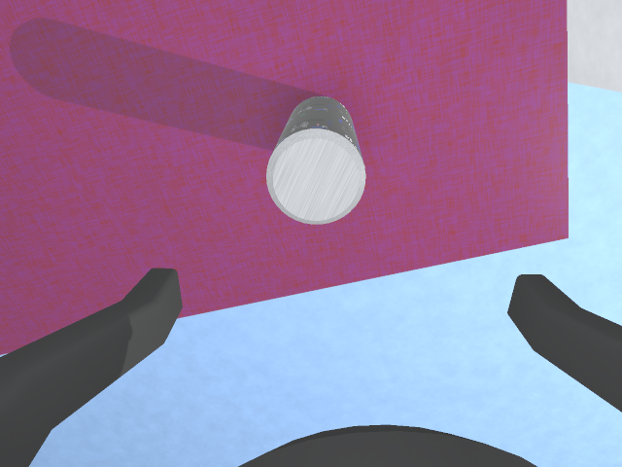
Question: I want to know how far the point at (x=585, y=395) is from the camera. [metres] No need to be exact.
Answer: 1.5

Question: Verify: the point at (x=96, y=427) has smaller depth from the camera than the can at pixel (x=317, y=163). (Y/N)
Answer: N

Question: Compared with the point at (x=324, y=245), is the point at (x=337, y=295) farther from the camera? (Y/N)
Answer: Y

